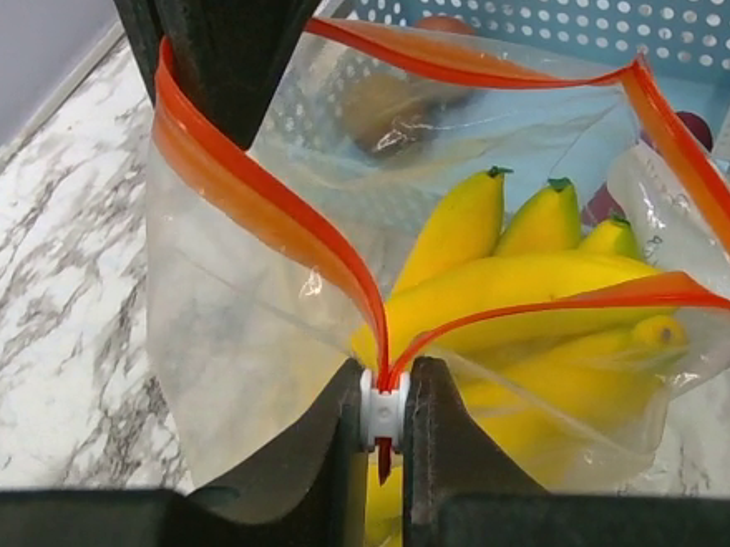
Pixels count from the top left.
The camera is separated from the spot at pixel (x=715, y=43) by 0.41 m.
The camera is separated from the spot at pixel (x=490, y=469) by 0.08 m.
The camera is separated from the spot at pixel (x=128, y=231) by 0.54 m.
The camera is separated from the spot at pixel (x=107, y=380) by 0.47 m.
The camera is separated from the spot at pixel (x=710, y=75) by 0.43 m.
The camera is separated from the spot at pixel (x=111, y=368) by 0.47 m.
